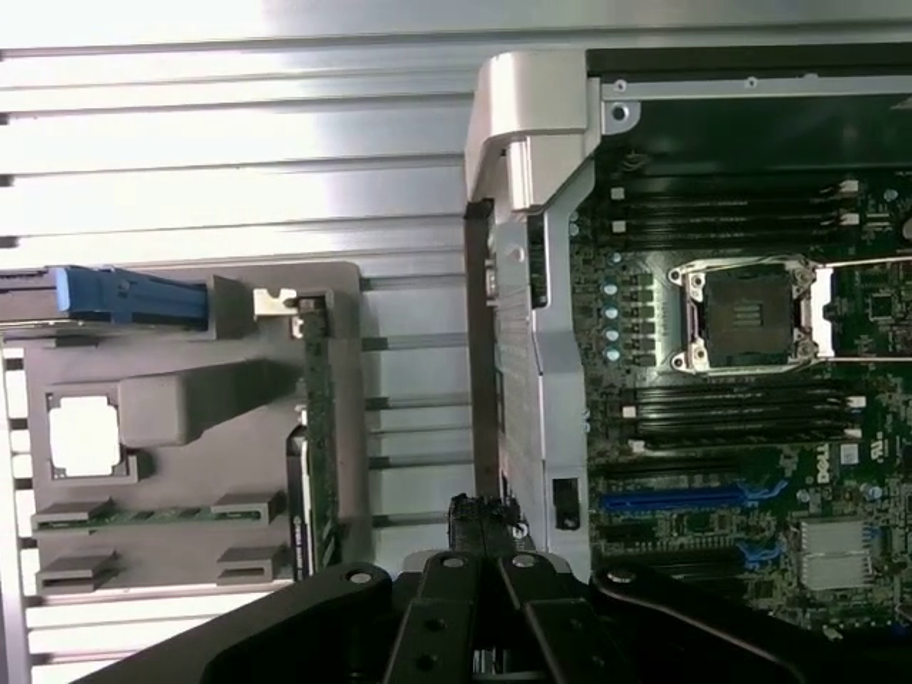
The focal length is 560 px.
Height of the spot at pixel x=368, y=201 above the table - 0 millimeters.
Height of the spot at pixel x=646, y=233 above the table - 19 millimeters.
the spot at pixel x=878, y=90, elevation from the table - 163 millimeters.
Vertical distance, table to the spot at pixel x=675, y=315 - 16 millimeters.
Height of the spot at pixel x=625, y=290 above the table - 17 millimeters.
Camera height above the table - 374 millimeters.
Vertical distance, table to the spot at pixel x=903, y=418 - 15 millimeters.
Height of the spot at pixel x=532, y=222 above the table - 151 millimeters.
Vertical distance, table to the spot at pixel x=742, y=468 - 18 millimeters.
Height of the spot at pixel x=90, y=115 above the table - 0 millimeters.
